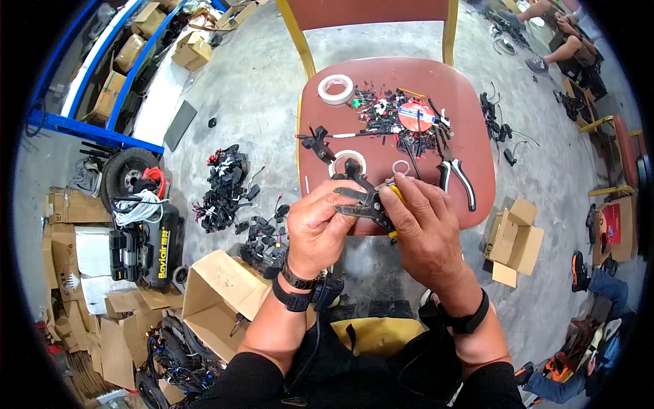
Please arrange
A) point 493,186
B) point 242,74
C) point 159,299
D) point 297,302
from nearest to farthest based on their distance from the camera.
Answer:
point 297,302, point 493,186, point 159,299, point 242,74

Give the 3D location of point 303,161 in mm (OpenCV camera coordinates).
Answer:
(-55, -89, 392)

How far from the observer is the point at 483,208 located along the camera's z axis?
0.305 m

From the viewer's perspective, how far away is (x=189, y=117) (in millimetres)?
1068

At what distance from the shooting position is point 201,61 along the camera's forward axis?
3.490 ft

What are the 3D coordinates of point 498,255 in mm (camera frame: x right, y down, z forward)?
(714, 205, 674)

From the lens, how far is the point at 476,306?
0.211 metres

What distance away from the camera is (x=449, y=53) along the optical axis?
358 mm

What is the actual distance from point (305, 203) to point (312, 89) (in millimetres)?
297

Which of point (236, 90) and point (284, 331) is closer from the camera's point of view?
point (284, 331)

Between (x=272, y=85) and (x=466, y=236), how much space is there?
1167 millimetres

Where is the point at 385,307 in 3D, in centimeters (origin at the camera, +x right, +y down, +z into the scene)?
(19.9, 36.8, 69.9)

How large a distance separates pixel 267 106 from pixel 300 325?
986mm

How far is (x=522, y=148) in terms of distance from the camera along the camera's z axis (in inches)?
25.43

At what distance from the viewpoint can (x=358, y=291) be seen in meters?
0.794

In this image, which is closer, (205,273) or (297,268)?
(297,268)

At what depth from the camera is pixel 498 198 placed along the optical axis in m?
0.682

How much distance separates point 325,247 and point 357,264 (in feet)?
1.990

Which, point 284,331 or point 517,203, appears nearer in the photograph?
point 284,331

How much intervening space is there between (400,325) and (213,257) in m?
0.696

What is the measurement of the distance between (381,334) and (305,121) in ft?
1.839

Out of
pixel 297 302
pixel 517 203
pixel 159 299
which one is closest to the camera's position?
pixel 297 302

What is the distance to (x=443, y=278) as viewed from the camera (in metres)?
0.214
